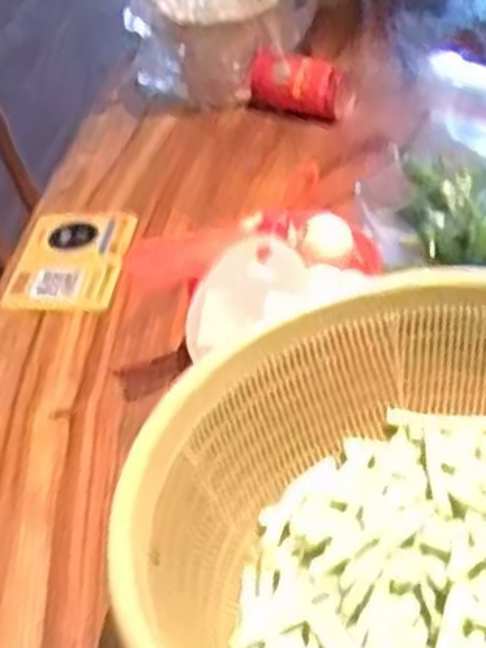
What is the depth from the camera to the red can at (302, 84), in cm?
96.3
